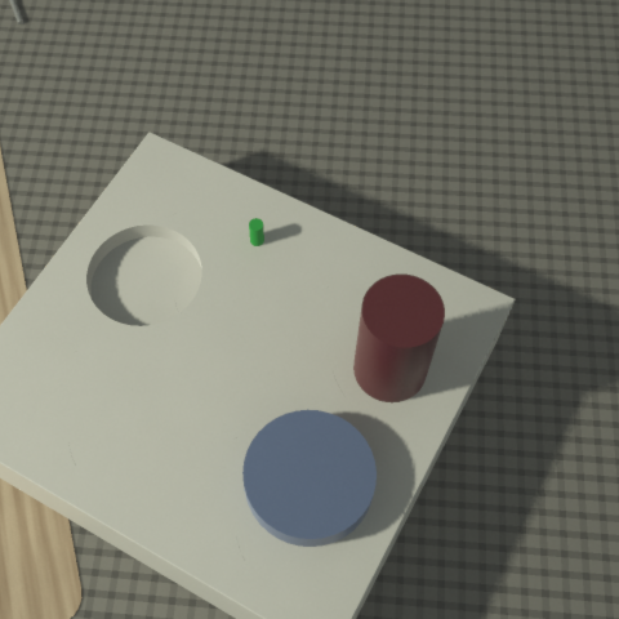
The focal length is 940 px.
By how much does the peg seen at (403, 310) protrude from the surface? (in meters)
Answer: Roughly 0.05 m.
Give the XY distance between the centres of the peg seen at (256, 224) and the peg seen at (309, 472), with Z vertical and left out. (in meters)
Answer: Roughly 0.11 m.
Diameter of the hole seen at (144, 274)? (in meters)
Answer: Roughly 0.05 m.
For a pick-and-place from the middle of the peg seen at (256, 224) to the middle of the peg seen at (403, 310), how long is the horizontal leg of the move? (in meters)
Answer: Roughly 0.09 m.
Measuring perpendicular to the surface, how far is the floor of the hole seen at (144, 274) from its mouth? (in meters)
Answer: Roughly 0.01 m.
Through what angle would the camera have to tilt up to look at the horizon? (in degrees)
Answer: Roughly 63°.
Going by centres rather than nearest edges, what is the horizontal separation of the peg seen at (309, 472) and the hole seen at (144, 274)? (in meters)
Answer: Roughly 0.12 m.
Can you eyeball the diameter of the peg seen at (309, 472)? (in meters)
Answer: Roughly 0.05 m.
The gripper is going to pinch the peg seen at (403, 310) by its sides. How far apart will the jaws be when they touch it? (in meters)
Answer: Roughly 0.03 m.
